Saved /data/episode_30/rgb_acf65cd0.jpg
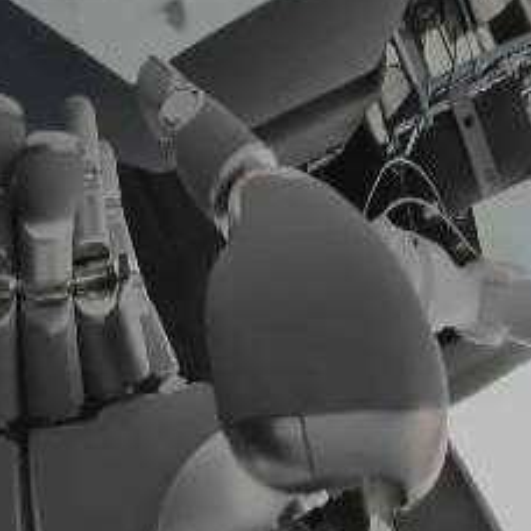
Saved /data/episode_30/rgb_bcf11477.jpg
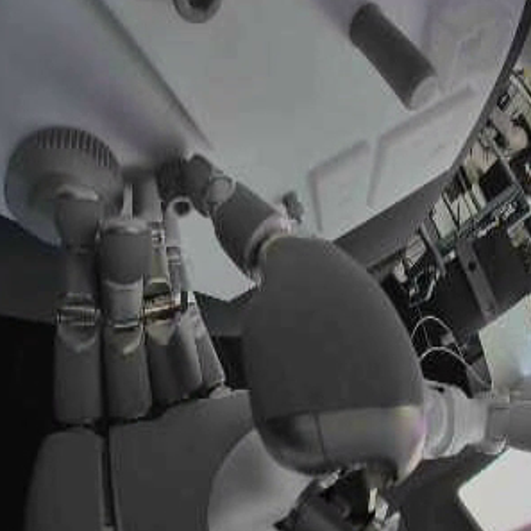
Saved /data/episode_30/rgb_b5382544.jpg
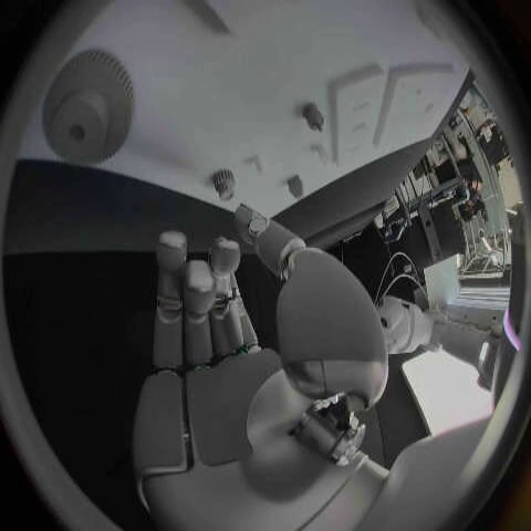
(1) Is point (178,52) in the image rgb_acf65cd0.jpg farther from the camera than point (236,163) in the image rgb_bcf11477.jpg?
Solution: yes
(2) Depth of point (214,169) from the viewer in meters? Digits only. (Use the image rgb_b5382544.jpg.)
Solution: 0.130
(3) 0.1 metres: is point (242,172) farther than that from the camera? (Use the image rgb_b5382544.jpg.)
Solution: yes
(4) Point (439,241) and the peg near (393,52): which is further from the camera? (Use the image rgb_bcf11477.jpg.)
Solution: point (439,241)
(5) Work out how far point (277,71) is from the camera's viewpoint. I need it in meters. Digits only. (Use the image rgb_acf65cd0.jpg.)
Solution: 0.495
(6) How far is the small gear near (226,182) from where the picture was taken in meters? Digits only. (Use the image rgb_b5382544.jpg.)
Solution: 0.136
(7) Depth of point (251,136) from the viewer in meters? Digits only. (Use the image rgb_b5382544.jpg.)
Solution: 0.111
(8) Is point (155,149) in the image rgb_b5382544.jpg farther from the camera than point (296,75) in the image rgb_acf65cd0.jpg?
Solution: no
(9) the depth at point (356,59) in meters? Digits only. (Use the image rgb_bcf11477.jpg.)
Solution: 0.094
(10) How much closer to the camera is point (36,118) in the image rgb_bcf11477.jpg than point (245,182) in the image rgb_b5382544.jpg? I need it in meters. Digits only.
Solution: 0.106
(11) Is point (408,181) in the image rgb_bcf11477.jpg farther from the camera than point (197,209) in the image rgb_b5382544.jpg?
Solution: yes
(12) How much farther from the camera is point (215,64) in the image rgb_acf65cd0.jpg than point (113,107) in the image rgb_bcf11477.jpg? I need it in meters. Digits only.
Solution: 0.311
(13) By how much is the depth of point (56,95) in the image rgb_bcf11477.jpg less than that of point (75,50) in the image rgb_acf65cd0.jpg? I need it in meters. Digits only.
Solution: 0.171
